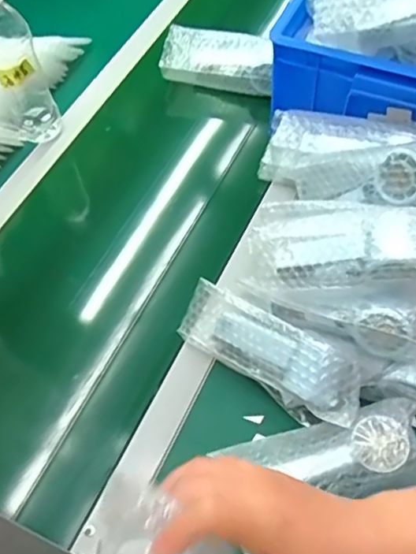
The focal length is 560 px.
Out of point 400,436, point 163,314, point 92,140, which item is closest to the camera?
point 400,436

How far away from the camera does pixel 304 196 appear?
65.8 cm

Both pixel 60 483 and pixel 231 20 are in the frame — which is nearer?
pixel 60 483

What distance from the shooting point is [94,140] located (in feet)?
4.486

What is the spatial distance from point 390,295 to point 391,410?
110mm

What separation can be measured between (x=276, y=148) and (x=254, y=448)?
37.4 centimetres

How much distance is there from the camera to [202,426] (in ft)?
1.965

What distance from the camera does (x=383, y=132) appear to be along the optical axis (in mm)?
654

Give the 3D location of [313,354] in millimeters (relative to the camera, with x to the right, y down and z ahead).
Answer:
(102, 75, 539)

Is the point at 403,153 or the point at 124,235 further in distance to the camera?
the point at 124,235

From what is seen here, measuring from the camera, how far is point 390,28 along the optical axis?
24.37 inches

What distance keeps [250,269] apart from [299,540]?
0.349 meters

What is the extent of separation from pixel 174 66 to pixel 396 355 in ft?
1.832

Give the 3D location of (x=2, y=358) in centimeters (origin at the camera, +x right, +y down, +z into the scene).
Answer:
(-32.3, 12.9, 88.2)

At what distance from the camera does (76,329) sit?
1.049m

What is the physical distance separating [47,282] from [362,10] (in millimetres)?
656

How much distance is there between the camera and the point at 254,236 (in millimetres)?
574

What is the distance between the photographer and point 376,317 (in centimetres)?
53.6

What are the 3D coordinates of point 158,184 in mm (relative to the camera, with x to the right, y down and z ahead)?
(-126, -238, 1447)

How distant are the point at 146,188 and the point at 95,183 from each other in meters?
0.127

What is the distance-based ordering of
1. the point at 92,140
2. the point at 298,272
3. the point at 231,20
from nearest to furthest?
the point at 298,272, the point at 92,140, the point at 231,20

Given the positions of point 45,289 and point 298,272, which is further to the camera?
point 45,289

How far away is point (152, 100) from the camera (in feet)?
4.340
